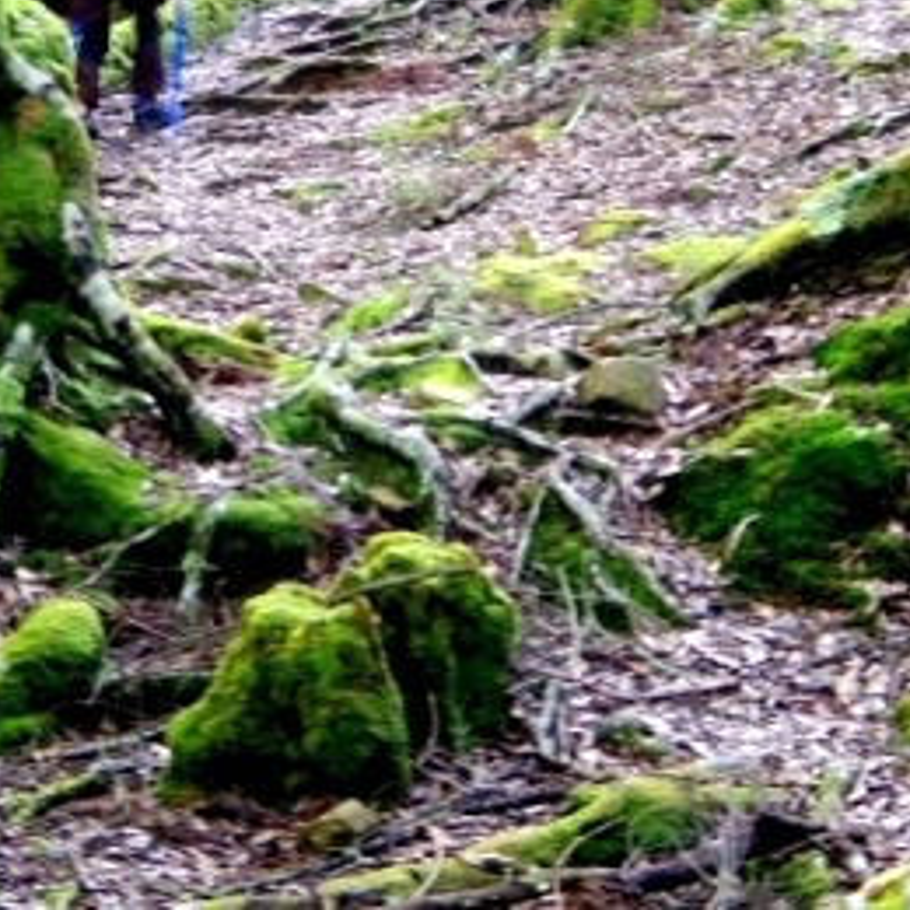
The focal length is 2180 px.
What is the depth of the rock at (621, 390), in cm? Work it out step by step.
Endpoints: (575, 387), (666, 387)
Actual span ≈ 32.2 cm
Apparent span = 666 - 575 = 91 px
Depth = focal length · actual span / apparent span = 2180 · 32.2 / 91 = 771.4 cm
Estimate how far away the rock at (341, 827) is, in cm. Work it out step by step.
Endpoints: (303, 845), (375, 807)
Actual span ≈ 19.9 cm
Apparent span = √((375 - 303)² + (845 - 807)²) = 81 px
Depth = focal length · actual span / apparent span = 2180 · 19.9 / 81 = 535.6 cm
